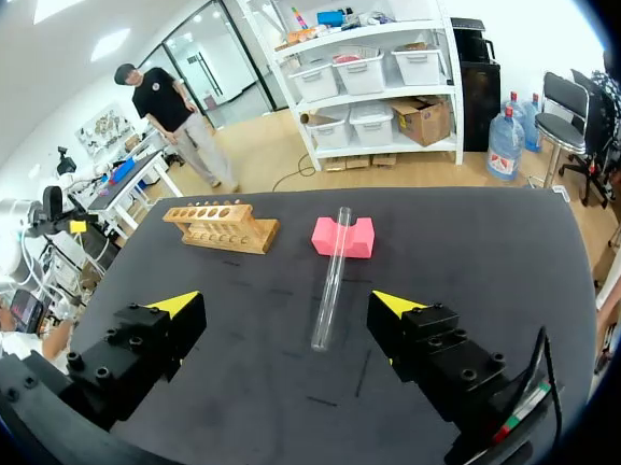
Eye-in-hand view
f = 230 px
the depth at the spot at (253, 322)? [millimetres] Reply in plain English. From the viewpoint of this photo, the spot at (253, 322) is 301 millimetres away.
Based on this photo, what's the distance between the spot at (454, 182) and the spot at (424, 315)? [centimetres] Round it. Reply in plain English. The spot at (454, 182) and the spot at (424, 315) sit about 156 centimetres from each other.
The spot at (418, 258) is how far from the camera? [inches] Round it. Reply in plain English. The spot at (418, 258) appears at a camera distance of 11 inches.
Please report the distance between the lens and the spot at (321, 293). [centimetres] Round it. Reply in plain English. Measured from the camera, the spot at (321, 293) is 30 centimetres away.
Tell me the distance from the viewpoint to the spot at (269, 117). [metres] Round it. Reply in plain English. From where the picture was taken, the spot at (269, 117) is about 3.25 metres away.
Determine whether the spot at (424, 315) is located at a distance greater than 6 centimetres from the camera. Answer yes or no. Yes.
